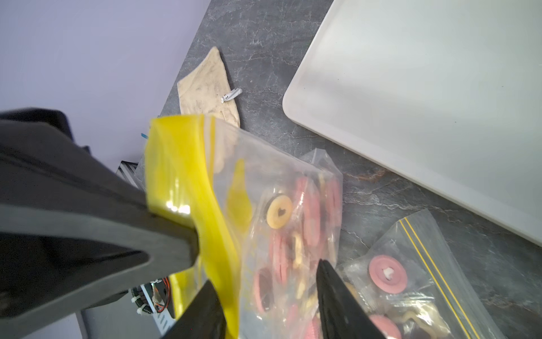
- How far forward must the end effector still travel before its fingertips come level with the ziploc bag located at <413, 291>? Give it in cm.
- about 4.6 centimeters
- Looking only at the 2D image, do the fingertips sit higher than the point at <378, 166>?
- no
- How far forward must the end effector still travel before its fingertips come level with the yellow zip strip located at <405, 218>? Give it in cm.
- about 9.4 centimeters
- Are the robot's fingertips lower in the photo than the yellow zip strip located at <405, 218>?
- yes
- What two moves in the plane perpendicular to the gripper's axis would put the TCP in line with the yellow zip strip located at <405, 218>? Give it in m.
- 0.139 meters to the right, then 0.048 meters down
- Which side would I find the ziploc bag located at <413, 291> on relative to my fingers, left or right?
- right
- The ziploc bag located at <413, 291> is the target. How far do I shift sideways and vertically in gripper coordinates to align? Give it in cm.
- 12.9 centimeters to the right, then 8.8 centimeters down
